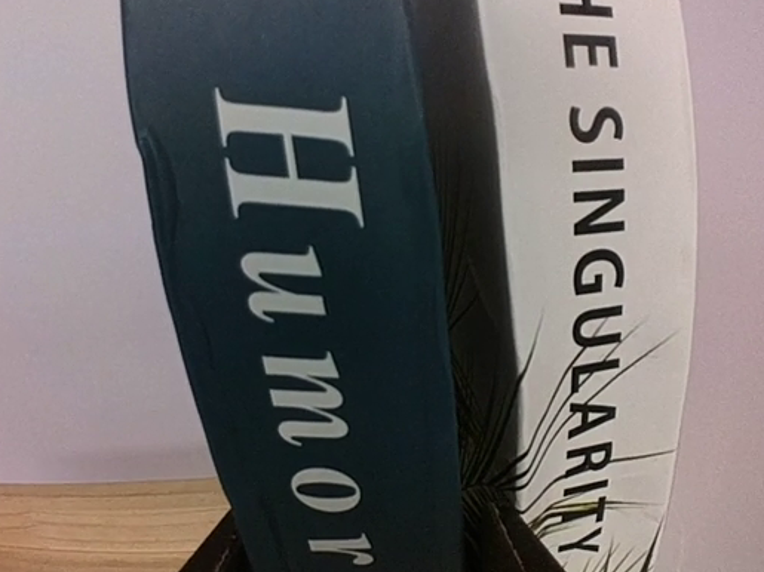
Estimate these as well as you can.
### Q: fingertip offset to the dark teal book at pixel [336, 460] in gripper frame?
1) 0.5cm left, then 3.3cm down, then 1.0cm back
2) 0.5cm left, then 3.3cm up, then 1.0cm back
2

